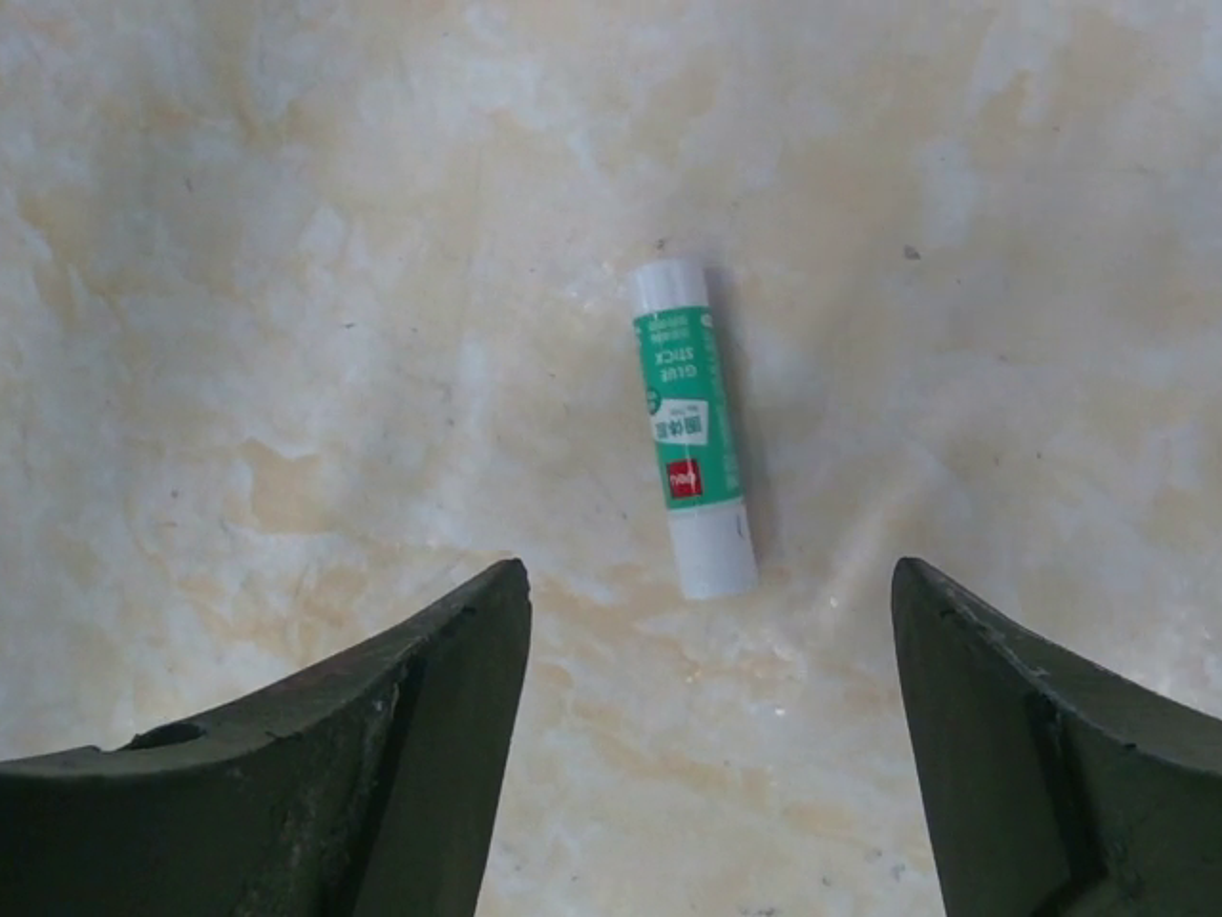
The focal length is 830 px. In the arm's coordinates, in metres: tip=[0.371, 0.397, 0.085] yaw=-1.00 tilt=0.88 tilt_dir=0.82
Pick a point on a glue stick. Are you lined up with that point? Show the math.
Glue stick: at (694, 430)
Going straight down, the gripper lands at: (787, 537)
Error right in the image: about -0.018 m
Error up in the image: about 0.027 m
Image right, in the arm's axes = (cos(yaw), sin(yaw)) = (cos(-1.00), sin(-1.00)) = (0.540, -0.841)
Image up, in the arm's axes = (-sin(yaw), cos(yaw)) = (0.841, 0.540)
Move = error right * image right + error up * image up = -0.018 * (0.540, -0.841) + 0.027 * (0.841, 0.540) = (0.013, 0.030) m
Goal = tip + move = (0.371, 0.397) + (0.013, 0.030) = (0.384, 0.427) m
Length of the move = sqrt(0.013^2 + 0.030^2) = 0.033 m
Lined up (within 0.02 m)? 0.033 >= 0.02, so no
